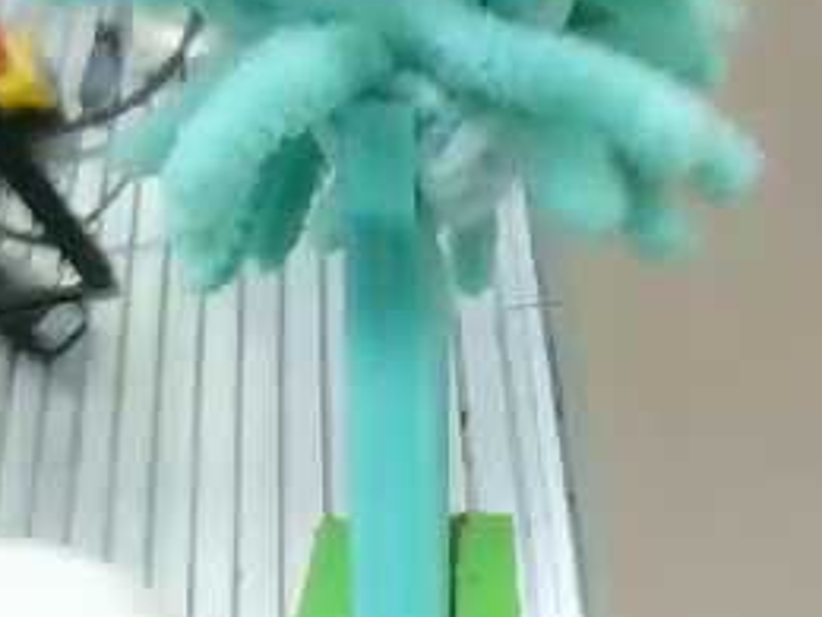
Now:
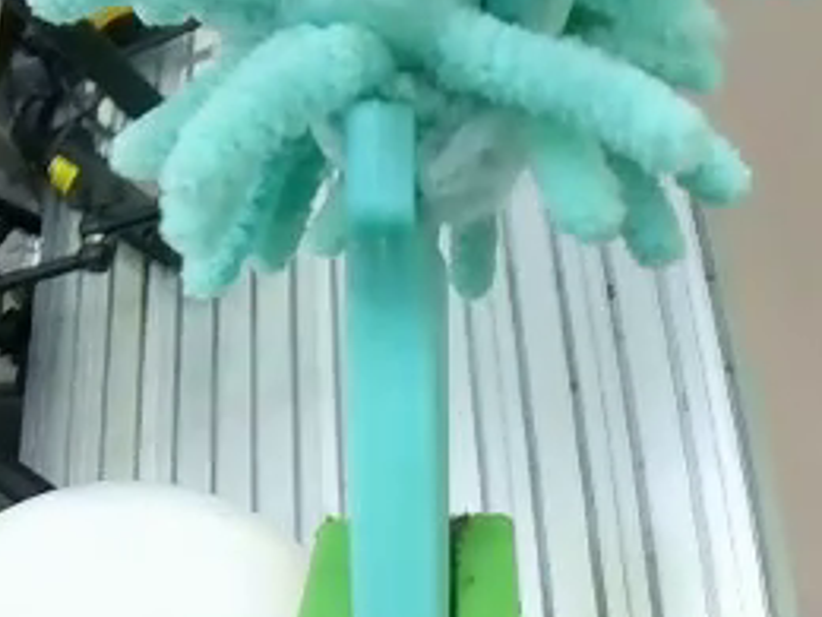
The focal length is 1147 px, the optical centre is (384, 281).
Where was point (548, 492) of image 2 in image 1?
hidden
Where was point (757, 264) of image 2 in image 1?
[612, 402]
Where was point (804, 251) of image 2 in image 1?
[658, 394]
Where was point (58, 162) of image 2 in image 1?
out of view
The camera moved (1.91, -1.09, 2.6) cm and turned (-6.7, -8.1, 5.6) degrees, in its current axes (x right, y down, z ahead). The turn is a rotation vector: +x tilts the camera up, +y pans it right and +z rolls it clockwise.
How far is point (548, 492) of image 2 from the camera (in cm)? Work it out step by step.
In image 1: hidden, so can't triangulate
Depth by eye ≈ 64.1 cm
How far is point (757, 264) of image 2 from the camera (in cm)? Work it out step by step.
In image 1: (612, 402)
Lens distortion: too large to triangulate
Depth by eye ≈ 49.6 cm
